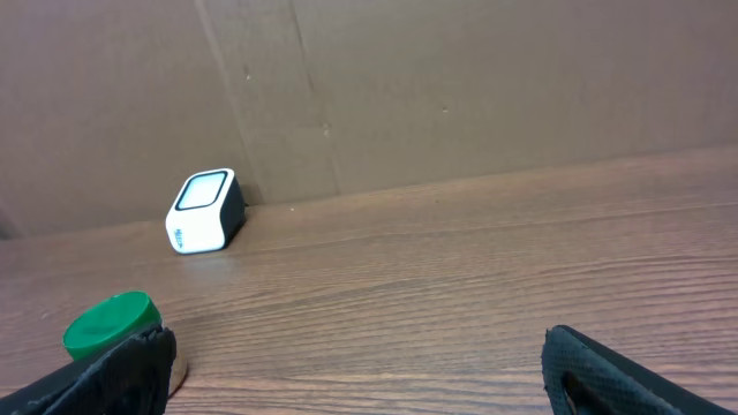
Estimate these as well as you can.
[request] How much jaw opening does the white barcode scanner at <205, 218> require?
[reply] About 120 millimetres, judging by the image.
